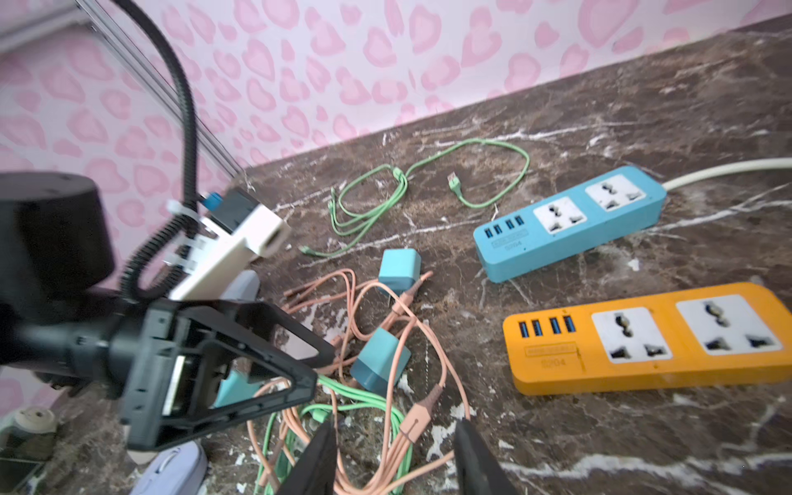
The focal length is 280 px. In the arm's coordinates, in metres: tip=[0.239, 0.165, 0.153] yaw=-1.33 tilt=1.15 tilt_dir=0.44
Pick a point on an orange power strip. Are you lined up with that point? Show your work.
Orange power strip: at (710, 335)
Where the gripper would land if lowered vertically: (475, 443)
Offset right in the picture ≈ 0.156 m
Offset up in the picture ≈ 0.048 m
Picture right, in the arm's axes = (cos(yaw), sin(yaw)) = (cos(-1.33), sin(-1.33)) = (0.238, -0.971)
Picture up, in the arm's axes = (-sin(yaw), cos(yaw)) = (0.971, 0.238)
Move = offset right × picture right + offset up × picture up = 0.156 × (0.238, -0.971) + 0.048 × (0.971, 0.238) = (0.084, -0.140) m
Target = tip + move = (0.239, 0.165) + (0.084, -0.140) = (0.323, 0.025) m
Length of the move = √(0.084² + (-0.140)²) = 0.163 m
Lined up (within 0.02 m)? 0.163 ≥ 0.02, so no
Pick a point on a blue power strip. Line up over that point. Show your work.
Blue power strip: at (614, 205)
Where the gripper would land if lowered vertically: (475, 443)
Offset right in the picture ≈ 0.152 m
Offset up in the picture ≈ 0.163 m
Picture right, in the arm's axes = (cos(yaw), sin(yaw)) = (cos(-1.33), sin(-1.33)) = (0.238, -0.971)
Picture up, in the arm's axes = (-sin(yaw), cos(yaw)) = (0.971, 0.238)
Move = offset right × picture right + offset up × picture up = 0.152 × (0.238, -0.971) + 0.163 × (0.971, 0.238) = (0.194, -0.109) m
Target = tip + move = (0.239, 0.165) + (0.194, -0.109) = (0.433, 0.056) m
Length of the move = √(0.194² + (-0.109)²) = 0.223 m
Lined up already (within 0.02 m)? 0.223 ≥ 0.02, so no
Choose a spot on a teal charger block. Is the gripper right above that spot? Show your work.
Teal charger block: at (400, 269)
Where the gripper would land if lowered vertically: (475, 443)
Offset right in the picture ≈ -0.052 m
Offset up in the picture ≈ 0.147 m
Picture right, in the arm's axes = (cos(yaw), sin(yaw)) = (cos(-1.33), sin(-1.33)) = (0.238, -0.971)
Picture up, in the arm's axes = (-sin(yaw), cos(yaw)) = (0.971, 0.238)
Move = offset right × picture right + offset up × picture up = -0.052 × (0.238, -0.971) + 0.147 × (0.971, 0.238) = (0.130, 0.085) m
Target = tip + move = (0.239, 0.165) + (0.130, 0.085) = (0.369, 0.250) m
Length of the move = √(0.130² + 0.085²) = 0.155 m
Lined up (within 0.02 m)? 0.155 ≥ 0.02, so no
